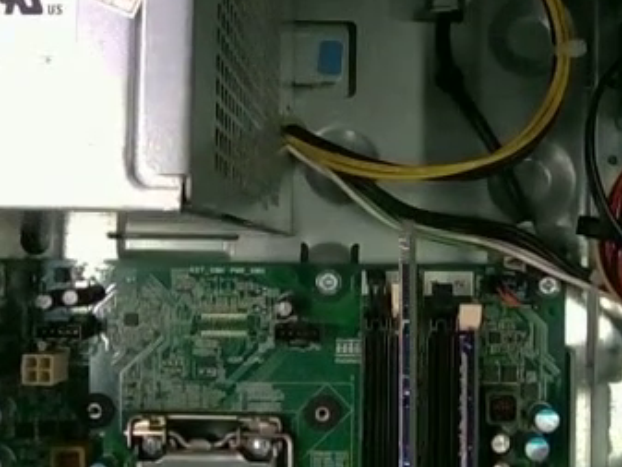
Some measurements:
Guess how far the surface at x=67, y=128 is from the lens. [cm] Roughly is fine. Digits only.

10

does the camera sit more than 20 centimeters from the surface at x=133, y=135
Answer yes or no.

no

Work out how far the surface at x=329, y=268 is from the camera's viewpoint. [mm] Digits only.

241

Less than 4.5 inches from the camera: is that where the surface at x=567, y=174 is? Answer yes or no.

no

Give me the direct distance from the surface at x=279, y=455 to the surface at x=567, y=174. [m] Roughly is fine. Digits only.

0.13

